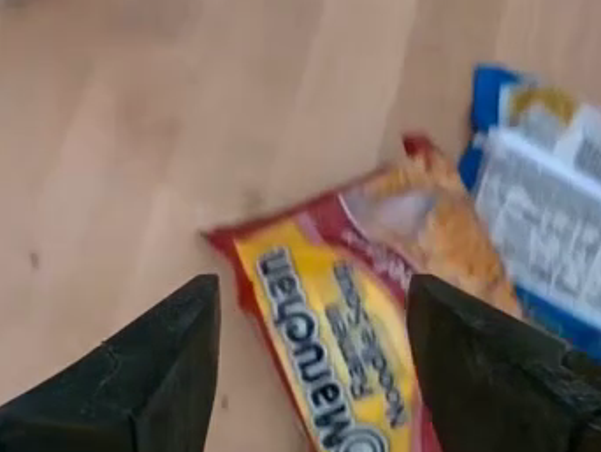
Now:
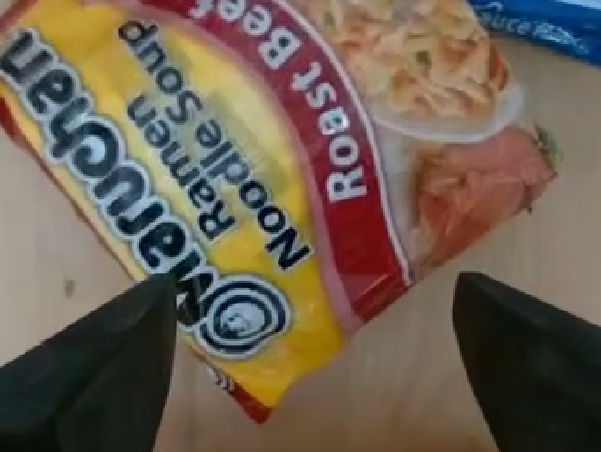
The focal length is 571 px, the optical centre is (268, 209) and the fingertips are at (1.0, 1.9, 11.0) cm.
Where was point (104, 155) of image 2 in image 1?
[304, 333]
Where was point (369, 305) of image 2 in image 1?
out of view
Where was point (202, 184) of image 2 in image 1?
[358, 365]
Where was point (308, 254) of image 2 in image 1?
[407, 423]
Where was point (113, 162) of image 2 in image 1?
[309, 338]
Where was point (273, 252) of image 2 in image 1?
[388, 416]
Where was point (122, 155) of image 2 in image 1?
[315, 335]
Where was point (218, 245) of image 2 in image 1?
[358, 404]
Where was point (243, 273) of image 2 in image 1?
[369, 425]
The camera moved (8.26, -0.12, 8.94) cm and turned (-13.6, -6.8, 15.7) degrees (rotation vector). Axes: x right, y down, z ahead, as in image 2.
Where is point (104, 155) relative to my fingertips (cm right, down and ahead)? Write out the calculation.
In image 1: (304, 333)
Lens distortion: small
Corrected for the turn = (304, 333) rotated by (13.6, 6.8, -15.7) degrees = (385, 174)
Shift in x = 385 − 104 = 281 px
Pixels from centre = 385 − 268 = 117 px
Depth = (focal length × move right − pixels from centre × move ahead) / shift = (571 × 8.26 − 117 × 8.94) / 281 = (4716.46 − 1045.98) / 281 = 3670.48 / 281 = 13.1 cm
Right of the camera = (x − centre x) × depth / focal length = (104 − 268) × 13.1 / 571 = -3.8 cm
Down from the camera = (y − centre y) × depth / focal length = (155 − 209) × 13.1 / 571 = -1.2 cm
Offset = (right, down, depth) − fingertips = (-3.8, -1.2, 13.1) − (1.0, 1.9, 11.0) = (-4.8, -3.1, 2.1) cm
Would the fingertips close on that exact spot? no
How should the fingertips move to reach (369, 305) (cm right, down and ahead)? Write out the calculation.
In image 1: out of view, so can't triangulate
Estimated depth ≈ 13.1 cm
Right of the camera = (x − centre x) × depth / focal length = (369 − 268) × 13.1 / 571 = 2.3 cm
Down from the camera = (y − centre y) × depth / focal length = (305 − 209) × 13.1 / 571 = 2.2 cm
Offset = (right, down, depth) − fingertips = (2.3, 2.2, 13.1) − (1.0, 1.9, 11.0) = (1.3, 0.3, 2.1) cm
Would the fingertips close on that exact spot? no
